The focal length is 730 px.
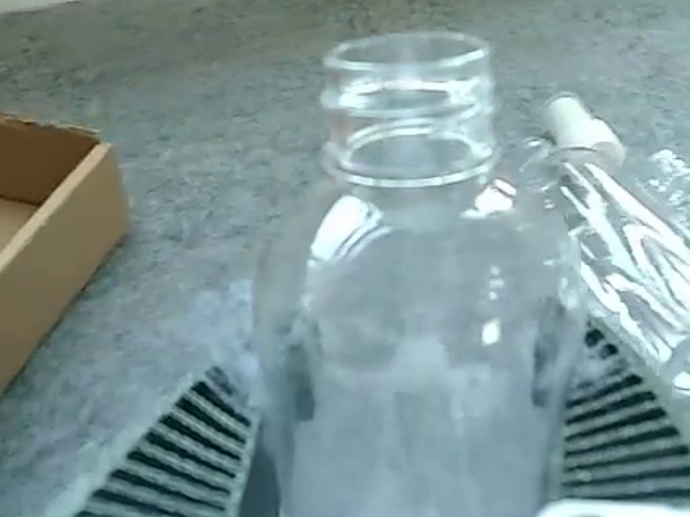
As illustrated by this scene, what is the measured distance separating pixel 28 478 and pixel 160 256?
0.090m

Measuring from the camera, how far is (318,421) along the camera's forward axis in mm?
106

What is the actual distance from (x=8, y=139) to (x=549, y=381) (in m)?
0.236

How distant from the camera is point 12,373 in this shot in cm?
23.8

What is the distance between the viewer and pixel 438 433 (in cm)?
10.3

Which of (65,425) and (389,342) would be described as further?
(65,425)

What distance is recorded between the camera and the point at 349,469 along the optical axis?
0.106 m

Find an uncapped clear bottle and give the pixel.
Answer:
[407, 311]

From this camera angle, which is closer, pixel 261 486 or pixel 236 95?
pixel 261 486

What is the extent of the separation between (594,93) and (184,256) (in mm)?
209

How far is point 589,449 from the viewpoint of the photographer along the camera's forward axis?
0.096m

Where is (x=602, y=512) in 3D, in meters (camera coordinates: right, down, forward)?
(0.027, 0.027, 0.079)

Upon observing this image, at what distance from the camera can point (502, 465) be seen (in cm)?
10.4

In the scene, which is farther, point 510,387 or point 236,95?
point 236,95

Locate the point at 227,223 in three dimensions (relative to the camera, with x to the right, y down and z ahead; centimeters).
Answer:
(-4.6, -1.4, 29.0)

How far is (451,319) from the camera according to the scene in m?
0.101

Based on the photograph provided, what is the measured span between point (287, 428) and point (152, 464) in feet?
0.063

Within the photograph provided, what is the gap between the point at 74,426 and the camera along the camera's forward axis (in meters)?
0.230
